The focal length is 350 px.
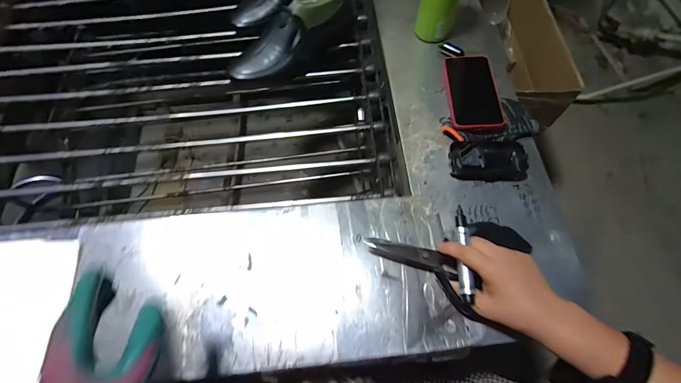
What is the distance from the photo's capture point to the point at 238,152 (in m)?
1.342

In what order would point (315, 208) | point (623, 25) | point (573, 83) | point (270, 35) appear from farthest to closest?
point (623, 25), point (573, 83), point (270, 35), point (315, 208)

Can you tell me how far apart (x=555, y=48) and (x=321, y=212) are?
68.4 cm

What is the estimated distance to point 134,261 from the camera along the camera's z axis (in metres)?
0.465

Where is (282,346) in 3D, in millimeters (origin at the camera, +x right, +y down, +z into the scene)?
(-72, 191, 425)

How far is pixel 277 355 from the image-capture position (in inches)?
16.55

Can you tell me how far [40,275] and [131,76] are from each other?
2.042 feet

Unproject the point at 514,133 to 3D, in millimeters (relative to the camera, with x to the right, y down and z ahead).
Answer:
(270, -89, 534)

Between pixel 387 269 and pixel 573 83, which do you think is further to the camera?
pixel 573 83

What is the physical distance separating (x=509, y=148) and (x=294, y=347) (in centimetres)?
41.6

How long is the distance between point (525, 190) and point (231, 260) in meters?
0.433

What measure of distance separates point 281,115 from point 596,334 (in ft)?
4.075

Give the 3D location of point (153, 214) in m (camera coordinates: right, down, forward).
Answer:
(-0.296, 0.037, 0.548)

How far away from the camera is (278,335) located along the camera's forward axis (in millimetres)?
430

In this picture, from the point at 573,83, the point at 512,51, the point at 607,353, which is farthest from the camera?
the point at 512,51

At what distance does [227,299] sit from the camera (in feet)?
1.451

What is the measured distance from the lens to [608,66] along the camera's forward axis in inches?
53.79

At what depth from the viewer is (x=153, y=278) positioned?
0.453 m

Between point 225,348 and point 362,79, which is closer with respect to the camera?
point 225,348

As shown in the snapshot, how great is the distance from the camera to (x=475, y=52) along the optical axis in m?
0.605

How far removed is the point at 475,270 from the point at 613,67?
140.7 centimetres

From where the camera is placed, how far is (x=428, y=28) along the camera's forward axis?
591 mm

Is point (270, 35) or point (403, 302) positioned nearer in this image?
point (403, 302)
